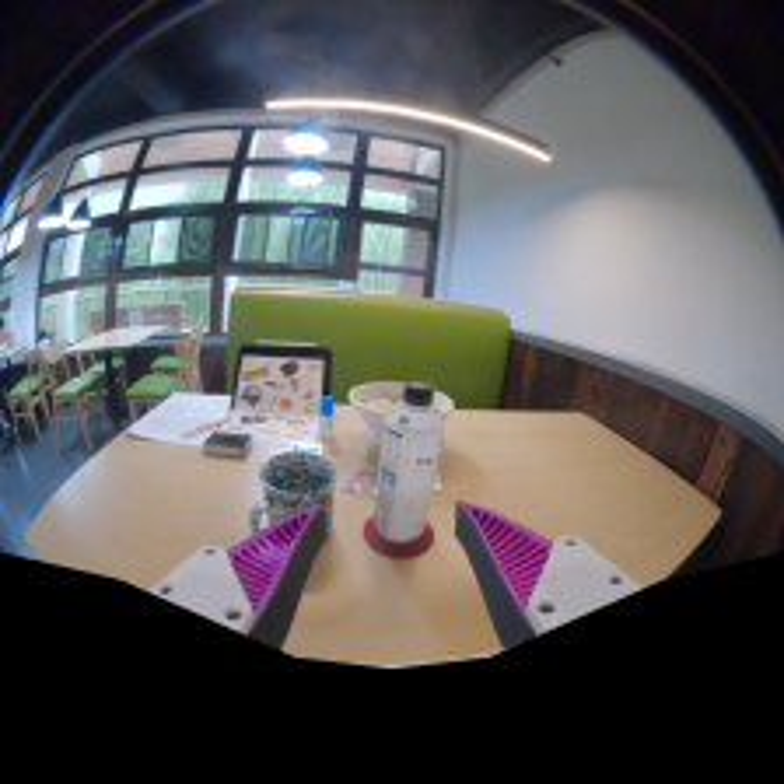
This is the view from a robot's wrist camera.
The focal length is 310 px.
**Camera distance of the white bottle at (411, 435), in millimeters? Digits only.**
295

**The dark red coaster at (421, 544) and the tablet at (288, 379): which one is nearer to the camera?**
dark red coaster

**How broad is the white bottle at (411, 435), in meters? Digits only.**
0.059

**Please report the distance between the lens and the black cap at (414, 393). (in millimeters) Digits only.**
302

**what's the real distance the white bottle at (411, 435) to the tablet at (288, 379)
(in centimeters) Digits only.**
51.2

